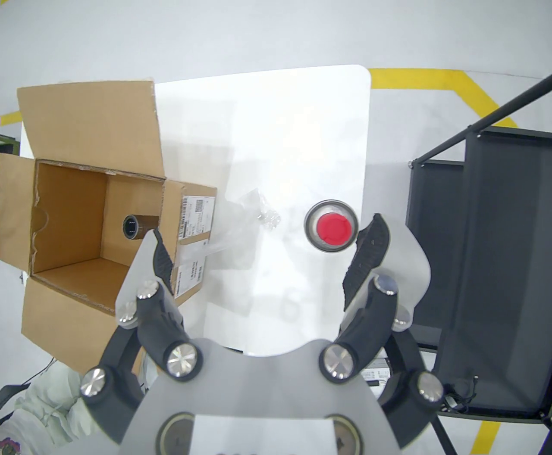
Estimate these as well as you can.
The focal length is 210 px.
<question>How much is the width of the can, in centimetres? A rough figure will do. Just the number.</question>
<answer>6</answer>
<question>nearer the camera? the box or the cylinder</question>
<answer>box</answer>
